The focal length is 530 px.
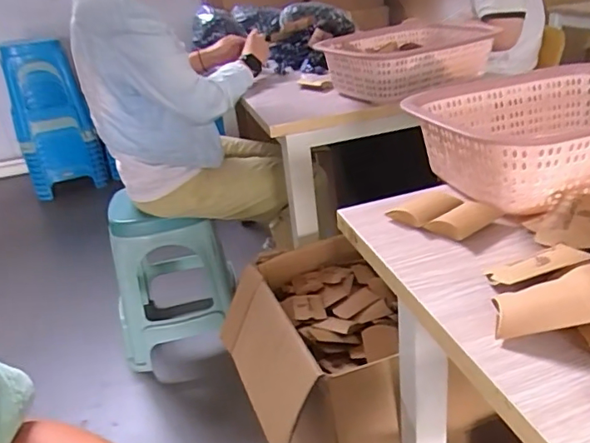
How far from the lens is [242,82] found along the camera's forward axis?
1.404 metres

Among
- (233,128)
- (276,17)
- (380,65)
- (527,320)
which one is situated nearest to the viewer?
(527,320)

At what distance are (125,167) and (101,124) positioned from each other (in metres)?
0.135

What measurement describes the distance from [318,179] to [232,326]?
1.267ft

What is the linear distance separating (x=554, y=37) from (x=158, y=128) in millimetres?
1317

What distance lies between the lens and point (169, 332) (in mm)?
1598

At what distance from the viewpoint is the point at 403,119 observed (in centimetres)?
112.4

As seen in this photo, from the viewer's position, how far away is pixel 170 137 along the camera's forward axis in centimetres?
136.5

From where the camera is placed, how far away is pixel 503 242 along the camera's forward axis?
21.74 inches

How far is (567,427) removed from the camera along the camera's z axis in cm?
34.1

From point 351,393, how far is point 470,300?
0.354m

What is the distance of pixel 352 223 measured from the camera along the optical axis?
63.6cm

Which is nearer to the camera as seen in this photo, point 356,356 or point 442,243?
point 442,243

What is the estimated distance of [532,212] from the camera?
581mm

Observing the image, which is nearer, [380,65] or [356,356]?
[356,356]

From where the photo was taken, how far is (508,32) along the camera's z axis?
4.691 ft

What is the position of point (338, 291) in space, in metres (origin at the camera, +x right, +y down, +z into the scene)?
(0.086, 0.136, 1.037)

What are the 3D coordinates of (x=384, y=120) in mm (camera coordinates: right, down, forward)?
(192, -217, 1123)

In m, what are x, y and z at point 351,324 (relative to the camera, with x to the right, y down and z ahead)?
(0.102, 0.183, 0.941)

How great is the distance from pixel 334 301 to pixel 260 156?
2.471 ft

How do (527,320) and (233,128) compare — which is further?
(233,128)

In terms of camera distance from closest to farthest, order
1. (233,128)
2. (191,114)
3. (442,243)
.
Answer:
(442,243) → (191,114) → (233,128)

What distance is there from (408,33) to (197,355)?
3.506 ft
